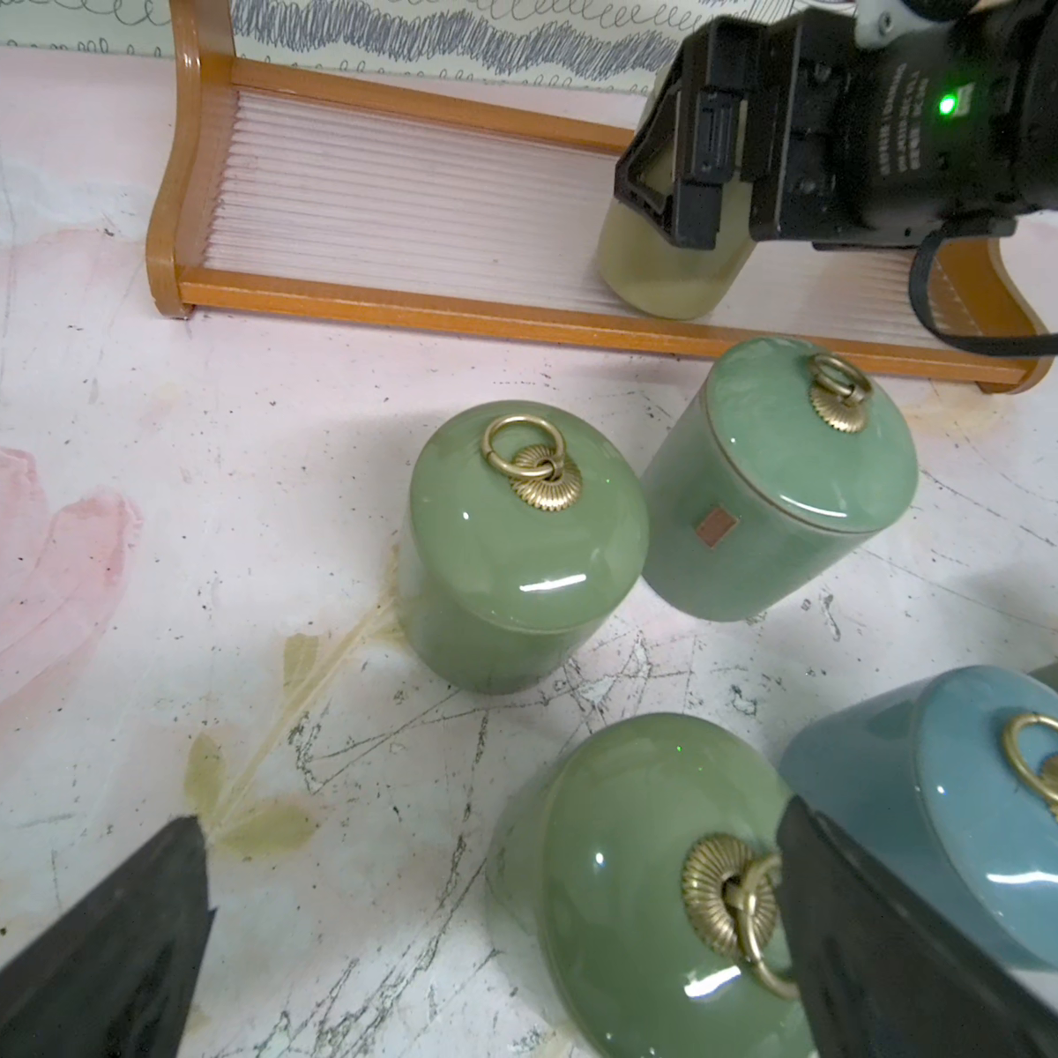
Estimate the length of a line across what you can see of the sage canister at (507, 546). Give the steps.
Actual span ≈ 6.9 cm
Edges: (405, 530), (640, 569)
Apparent span = √((640 − 405)² + (569 − 530)²) = 238 px
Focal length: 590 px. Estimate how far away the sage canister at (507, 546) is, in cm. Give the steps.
Distance from the camera = focal length × actual span ÷ apparent span = 590 × 6.9 ÷ 238 = 17.1 cm
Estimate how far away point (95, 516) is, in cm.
22.9
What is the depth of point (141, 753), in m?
0.195
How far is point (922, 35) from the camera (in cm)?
18.6
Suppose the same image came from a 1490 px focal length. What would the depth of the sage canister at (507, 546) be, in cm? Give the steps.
Distance from the camera = focal length × actual span ÷ apparent span = 1490 × 6.9 ÷ 238 = 43.2 cm
